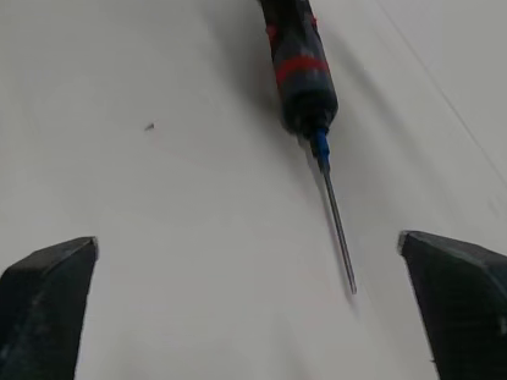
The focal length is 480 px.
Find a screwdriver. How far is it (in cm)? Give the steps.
Position in the image: (318, 103)
Edge pixels: (281, 105), (334, 88)
Apparent span = √((334 - 281)² + (105 - 88)²) = 56 px
Actual span ≈ 3.2 cm
Distance = focal length × actual span / apparent span = 480 × 3.2 / 56 = 27.4 cm
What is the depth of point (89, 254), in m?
0.098
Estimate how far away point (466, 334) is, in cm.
7.7
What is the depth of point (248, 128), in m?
0.309
